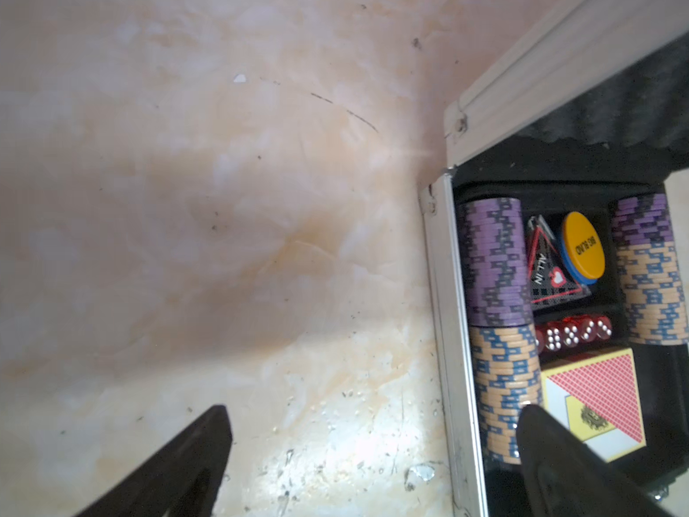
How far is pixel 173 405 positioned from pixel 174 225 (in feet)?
0.280

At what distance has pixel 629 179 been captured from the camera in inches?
7.99

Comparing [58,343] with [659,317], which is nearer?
[58,343]

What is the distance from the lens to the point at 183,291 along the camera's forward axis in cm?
16.2

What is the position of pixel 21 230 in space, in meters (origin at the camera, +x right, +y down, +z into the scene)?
(-0.147, -0.012, 0.150)

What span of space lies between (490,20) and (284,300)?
263 mm

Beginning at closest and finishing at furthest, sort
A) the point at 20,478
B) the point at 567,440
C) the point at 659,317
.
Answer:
the point at 567,440 < the point at 20,478 < the point at 659,317

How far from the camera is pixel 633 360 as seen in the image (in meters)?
0.210

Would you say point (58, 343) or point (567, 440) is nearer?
point (567, 440)

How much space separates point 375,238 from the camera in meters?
0.189

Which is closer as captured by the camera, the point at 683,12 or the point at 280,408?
the point at 683,12

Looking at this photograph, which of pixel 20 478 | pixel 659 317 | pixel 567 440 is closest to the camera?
pixel 567 440

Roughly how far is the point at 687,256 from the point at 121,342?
461 mm

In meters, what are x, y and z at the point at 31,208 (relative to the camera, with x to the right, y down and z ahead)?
(-0.145, -0.022, 0.151)

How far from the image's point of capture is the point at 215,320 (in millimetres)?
164

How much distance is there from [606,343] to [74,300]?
332mm

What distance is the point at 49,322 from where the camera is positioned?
0.488 ft

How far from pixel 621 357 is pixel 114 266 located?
1.058 feet

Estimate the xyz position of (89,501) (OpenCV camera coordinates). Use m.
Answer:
(-0.115, 0.104, 0.148)

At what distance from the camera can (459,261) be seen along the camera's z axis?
0.176 meters

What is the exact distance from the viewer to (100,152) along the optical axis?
0.160m

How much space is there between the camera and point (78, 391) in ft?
0.490

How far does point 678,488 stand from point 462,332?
0.269 metres
